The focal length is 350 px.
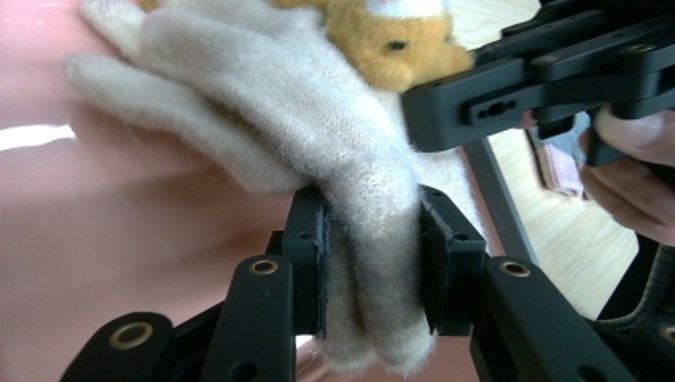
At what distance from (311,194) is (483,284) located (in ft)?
0.156

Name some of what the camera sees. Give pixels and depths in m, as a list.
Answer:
- cream glove (319,144): 0.088 m

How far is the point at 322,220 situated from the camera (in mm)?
87

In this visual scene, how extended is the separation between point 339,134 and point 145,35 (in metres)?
0.066

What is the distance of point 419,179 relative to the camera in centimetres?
10.7

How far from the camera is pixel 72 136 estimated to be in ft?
0.462

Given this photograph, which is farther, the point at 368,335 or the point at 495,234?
the point at 495,234

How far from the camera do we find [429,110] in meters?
0.117

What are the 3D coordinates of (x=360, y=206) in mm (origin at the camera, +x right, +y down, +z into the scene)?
(6, 4, 87)

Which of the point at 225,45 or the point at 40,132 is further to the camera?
the point at 40,132

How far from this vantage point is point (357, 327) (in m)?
0.090

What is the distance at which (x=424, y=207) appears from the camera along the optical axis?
0.089 m

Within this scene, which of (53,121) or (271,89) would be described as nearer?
(271,89)

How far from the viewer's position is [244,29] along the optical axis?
0.119 m

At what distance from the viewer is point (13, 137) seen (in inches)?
5.12

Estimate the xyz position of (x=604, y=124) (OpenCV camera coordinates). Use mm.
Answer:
(95, -24, 122)

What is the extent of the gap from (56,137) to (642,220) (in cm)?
26.0

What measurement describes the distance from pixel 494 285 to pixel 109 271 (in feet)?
0.470
